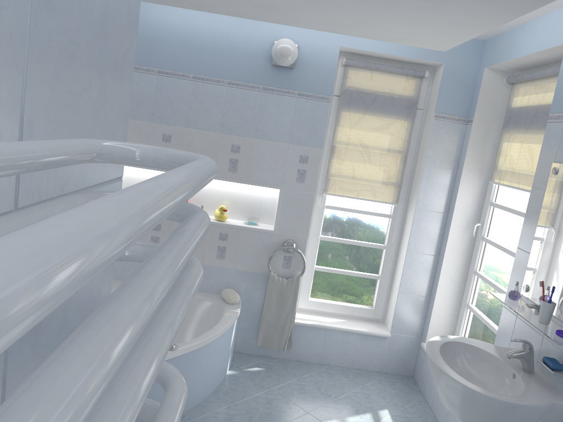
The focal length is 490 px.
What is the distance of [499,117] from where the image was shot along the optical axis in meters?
3.46

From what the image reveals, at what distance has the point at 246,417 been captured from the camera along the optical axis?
299 cm

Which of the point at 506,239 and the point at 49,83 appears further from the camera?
the point at 506,239

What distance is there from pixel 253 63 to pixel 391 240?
5.68 feet

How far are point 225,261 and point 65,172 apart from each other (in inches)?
131

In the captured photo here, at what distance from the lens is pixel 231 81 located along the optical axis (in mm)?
3487

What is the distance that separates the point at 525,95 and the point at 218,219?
2.26 metres

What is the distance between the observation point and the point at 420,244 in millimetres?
3704

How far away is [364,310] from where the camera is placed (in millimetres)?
3983

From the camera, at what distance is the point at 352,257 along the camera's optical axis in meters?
3.92

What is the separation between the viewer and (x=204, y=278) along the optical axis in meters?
3.73

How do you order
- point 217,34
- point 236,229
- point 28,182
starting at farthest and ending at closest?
point 236,229
point 217,34
point 28,182

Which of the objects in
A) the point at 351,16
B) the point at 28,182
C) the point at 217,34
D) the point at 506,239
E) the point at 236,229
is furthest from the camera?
the point at 236,229

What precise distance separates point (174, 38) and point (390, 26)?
5.15ft

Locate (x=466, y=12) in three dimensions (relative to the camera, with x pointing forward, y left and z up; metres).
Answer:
(2.19, -0.83, 0.89)

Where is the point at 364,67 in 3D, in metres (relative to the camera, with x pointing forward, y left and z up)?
(3.65, -0.62, 1.07)

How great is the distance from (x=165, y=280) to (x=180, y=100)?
3459 millimetres

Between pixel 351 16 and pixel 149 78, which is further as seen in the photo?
pixel 149 78

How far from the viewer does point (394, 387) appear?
3666 mm

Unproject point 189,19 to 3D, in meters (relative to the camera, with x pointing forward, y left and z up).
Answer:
(3.42, 0.65, 1.34)

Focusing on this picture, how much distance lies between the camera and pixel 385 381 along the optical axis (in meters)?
3.73

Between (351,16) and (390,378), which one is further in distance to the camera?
(390,378)

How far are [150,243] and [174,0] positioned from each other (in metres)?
2.79
